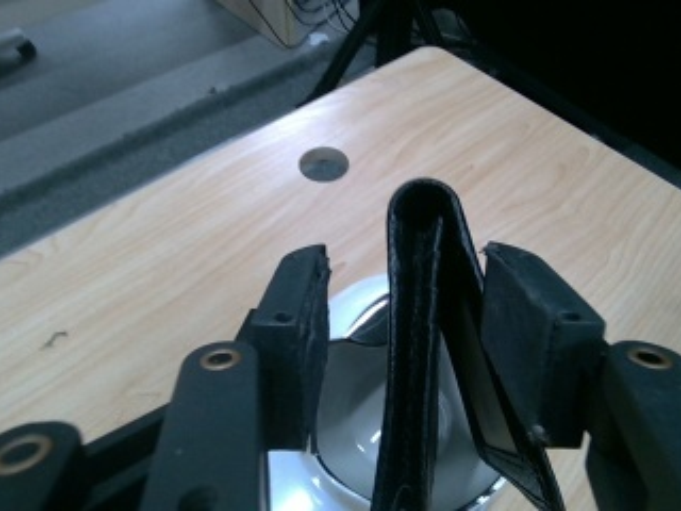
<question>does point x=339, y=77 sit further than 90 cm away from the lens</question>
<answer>Yes</answer>
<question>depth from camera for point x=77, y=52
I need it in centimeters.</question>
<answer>The depth is 158.1 cm.</answer>
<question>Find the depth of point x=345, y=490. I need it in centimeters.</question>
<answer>It's 21.0 cm away.</answer>
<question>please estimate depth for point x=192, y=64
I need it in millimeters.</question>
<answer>1552 mm, roughly.</answer>
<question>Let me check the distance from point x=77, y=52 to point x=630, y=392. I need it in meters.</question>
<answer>Estimated: 1.911 m.</answer>
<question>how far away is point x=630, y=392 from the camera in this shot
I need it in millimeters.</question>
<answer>Around 60 mm.</answer>
